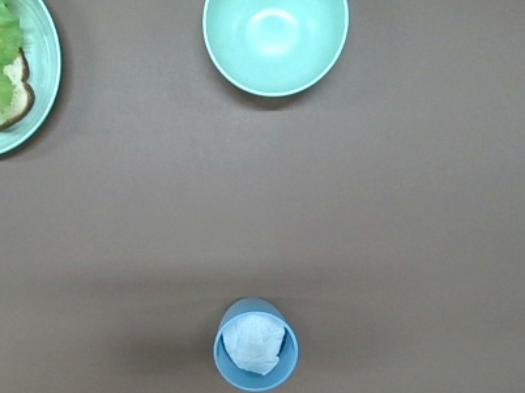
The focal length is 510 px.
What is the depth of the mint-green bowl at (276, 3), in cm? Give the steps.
True size ≈ 13.7 cm
Edges: (203, 20), (348, 20)
Apparent size = 348 - 203 = 145 px
Depth = focal length × true size / apparent size = 510 × 13.7 / 145 = 48.2 cm
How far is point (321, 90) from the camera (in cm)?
53.0
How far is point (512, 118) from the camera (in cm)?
52.9
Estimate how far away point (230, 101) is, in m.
0.535
